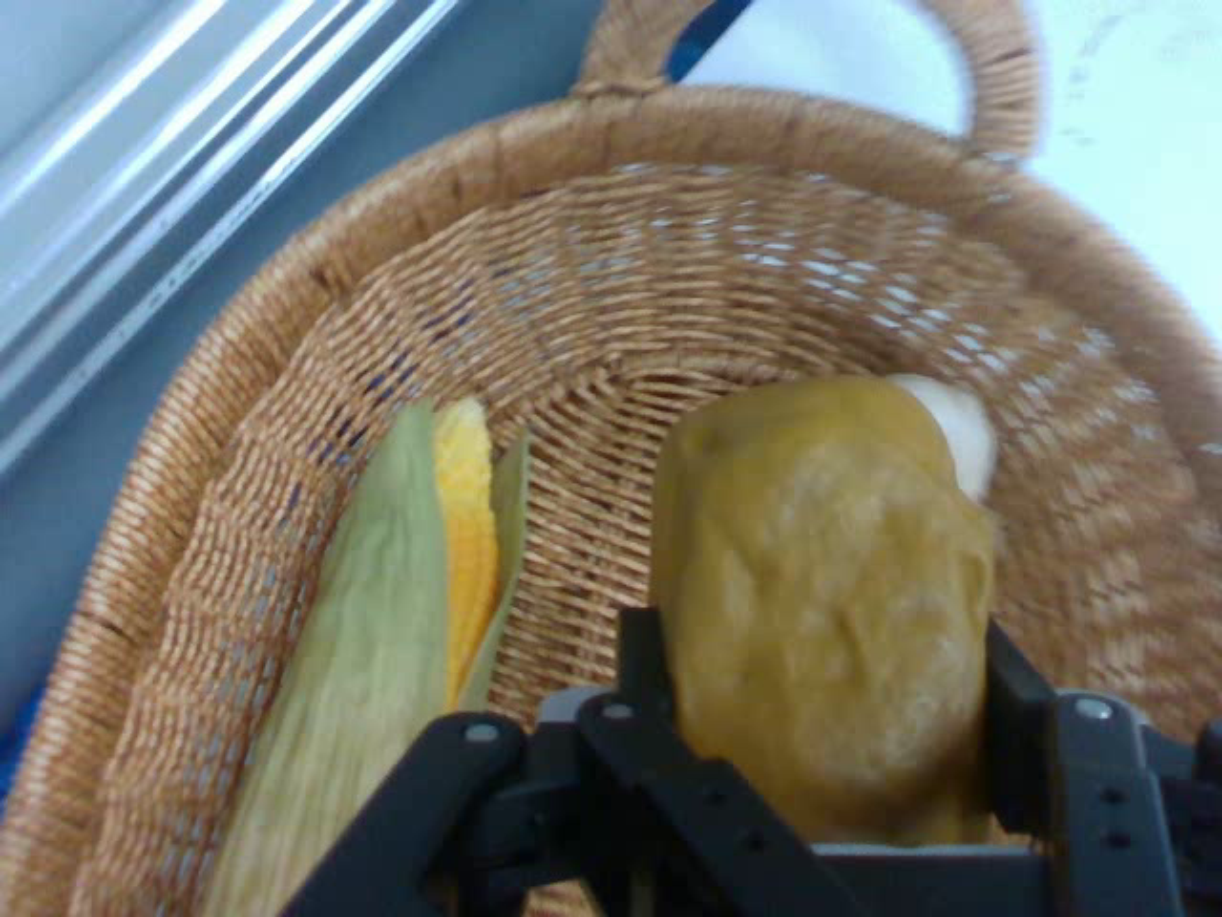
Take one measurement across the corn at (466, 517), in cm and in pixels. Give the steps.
Real size ≈ 6.7 cm
Endpoints: (460, 402), (474, 656)
Size in the image = sqrt((474 - 460)^2 + (656 - 402)^2) = 254 px
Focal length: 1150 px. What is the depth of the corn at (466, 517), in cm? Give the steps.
Distance = focal length * real size / size in the image = 1150 * 6.7 / 254 = 30.3 cm
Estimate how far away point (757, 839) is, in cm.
10.3
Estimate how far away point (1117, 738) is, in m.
0.12
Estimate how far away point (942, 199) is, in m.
0.29
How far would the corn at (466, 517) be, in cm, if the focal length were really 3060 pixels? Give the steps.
Distance = focal length * real size / size in the image = 3060 * 6.7 / 254 = 80.7 cm
